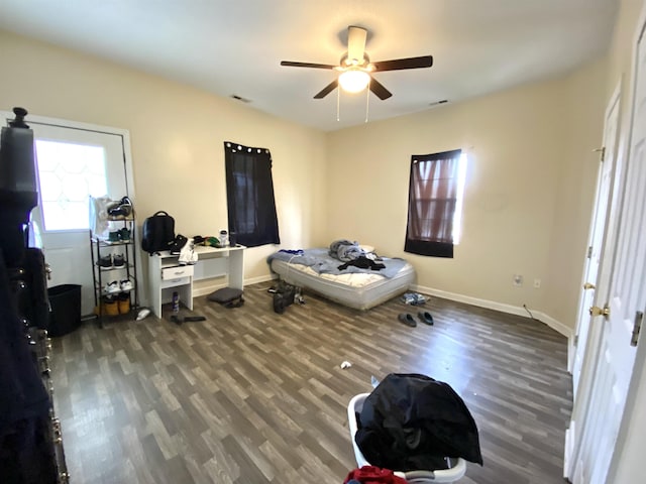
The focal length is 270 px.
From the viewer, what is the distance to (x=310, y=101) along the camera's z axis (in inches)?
147

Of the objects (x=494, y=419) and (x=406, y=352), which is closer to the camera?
(x=494, y=419)

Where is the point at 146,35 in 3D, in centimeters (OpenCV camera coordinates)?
(-155, -182, 239)

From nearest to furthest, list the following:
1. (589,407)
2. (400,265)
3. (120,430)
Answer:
(589,407), (120,430), (400,265)

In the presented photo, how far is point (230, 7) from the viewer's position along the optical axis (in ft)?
6.59

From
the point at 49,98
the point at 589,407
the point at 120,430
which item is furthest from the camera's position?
the point at 49,98

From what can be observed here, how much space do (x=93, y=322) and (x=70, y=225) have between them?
1046 mm

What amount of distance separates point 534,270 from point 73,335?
5052 mm

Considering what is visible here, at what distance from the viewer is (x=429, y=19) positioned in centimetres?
207

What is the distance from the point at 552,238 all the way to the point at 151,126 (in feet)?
16.0

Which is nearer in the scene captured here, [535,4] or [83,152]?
[535,4]

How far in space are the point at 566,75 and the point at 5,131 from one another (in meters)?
4.31

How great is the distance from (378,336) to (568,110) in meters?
3.18

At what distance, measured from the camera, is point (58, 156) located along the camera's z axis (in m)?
2.64

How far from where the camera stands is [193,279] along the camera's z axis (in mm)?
3650

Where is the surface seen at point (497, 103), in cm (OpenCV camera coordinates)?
(217, -173, 338)

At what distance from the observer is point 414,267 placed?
14.0 feet

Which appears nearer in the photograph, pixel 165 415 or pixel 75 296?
pixel 165 415

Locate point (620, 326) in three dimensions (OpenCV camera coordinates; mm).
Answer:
(1029, 292, 938)

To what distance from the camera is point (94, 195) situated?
9.48 ft

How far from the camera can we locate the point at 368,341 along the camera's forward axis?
2.71m

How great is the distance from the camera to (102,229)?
2736mm

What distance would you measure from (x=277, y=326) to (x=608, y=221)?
9.02 feet
